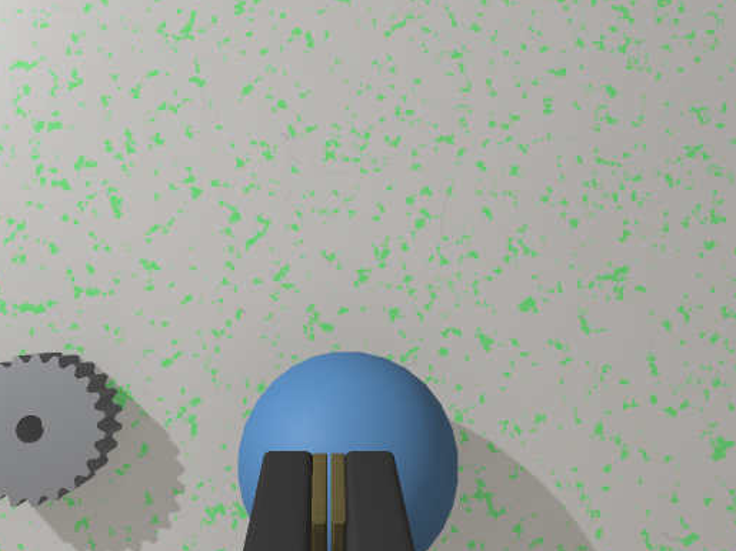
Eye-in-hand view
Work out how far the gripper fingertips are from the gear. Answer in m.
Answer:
About 0.108 m straight-line.
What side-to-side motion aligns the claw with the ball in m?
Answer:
Just about 0.007 m to the right.
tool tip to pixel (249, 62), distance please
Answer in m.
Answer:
Distance is 0.147 m.
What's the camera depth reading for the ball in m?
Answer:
It's 0.163 m away.
